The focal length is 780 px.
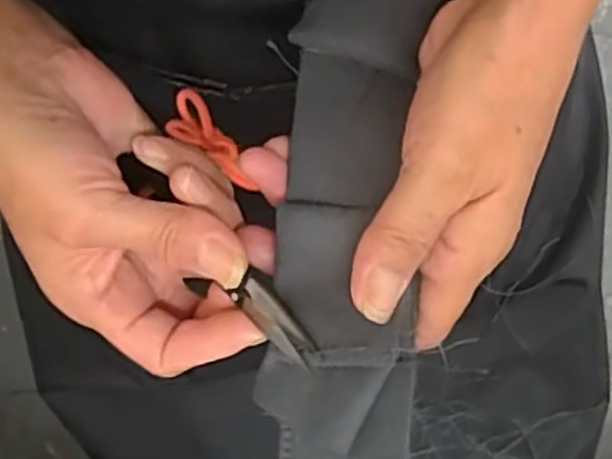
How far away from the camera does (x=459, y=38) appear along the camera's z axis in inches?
8.72

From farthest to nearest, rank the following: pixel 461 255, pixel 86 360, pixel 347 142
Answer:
pixel 86 360 → pixel 347 142 → pixel 461 255

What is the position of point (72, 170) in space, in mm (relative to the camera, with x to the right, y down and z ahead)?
(-70, -17, 238)

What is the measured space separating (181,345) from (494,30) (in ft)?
0.469

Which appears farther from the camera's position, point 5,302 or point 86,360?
point 5,302

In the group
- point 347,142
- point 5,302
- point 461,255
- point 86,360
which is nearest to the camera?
point 461,255

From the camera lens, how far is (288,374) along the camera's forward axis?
0.842 feet

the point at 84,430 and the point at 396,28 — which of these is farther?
the point at 84,430

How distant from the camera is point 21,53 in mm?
257

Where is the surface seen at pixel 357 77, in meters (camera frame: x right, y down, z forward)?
(0.018, -0.052, 0.270)

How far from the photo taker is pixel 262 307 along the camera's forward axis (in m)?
0.251

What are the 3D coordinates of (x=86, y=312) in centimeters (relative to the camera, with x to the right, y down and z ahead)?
(-7.3, 2.8, 26.4)

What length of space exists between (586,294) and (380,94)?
22.6cm

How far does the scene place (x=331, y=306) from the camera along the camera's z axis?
0.246 meters

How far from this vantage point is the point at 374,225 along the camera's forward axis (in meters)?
0.235

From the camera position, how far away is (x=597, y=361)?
46.5 centimetres

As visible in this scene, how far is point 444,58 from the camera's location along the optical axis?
8.79 inches

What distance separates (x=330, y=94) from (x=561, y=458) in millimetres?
310

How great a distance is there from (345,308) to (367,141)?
0.059m

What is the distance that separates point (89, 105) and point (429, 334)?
0.134 m

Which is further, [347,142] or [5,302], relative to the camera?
[5,302]

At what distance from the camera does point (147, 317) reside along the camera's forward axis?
0.889ft

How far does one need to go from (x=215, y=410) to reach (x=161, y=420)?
0.103ft
